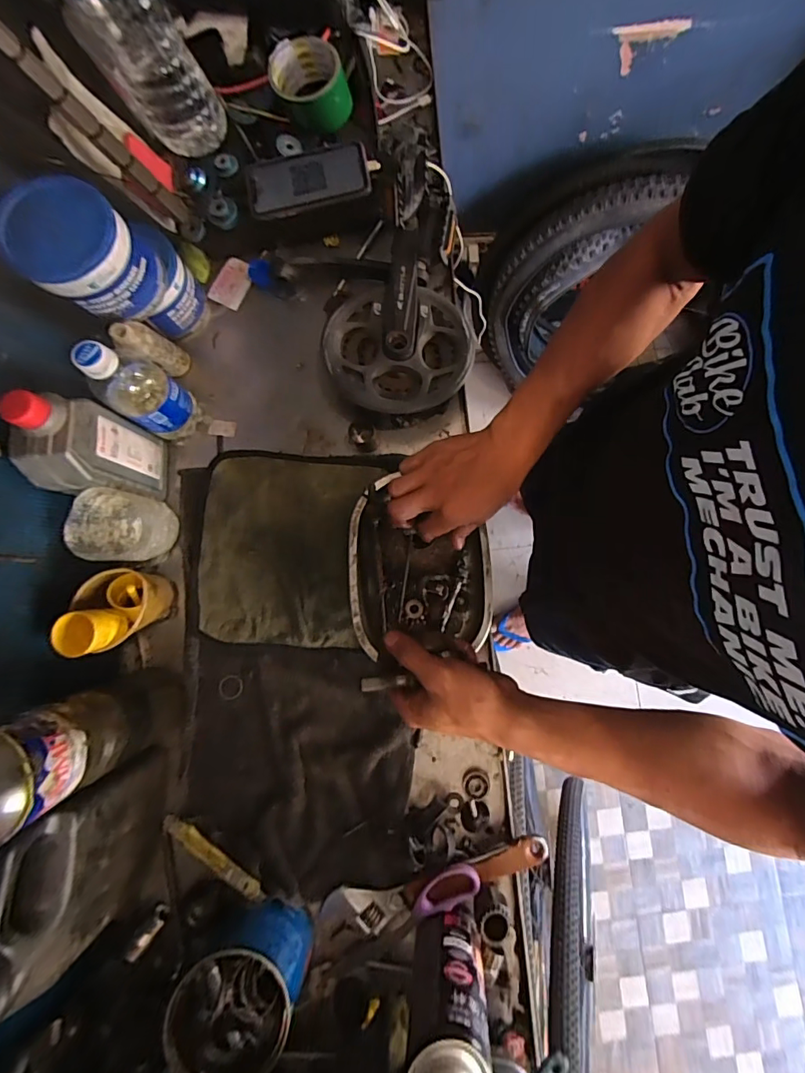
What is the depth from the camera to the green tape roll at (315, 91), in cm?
57.5
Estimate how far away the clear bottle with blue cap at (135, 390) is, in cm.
50.2
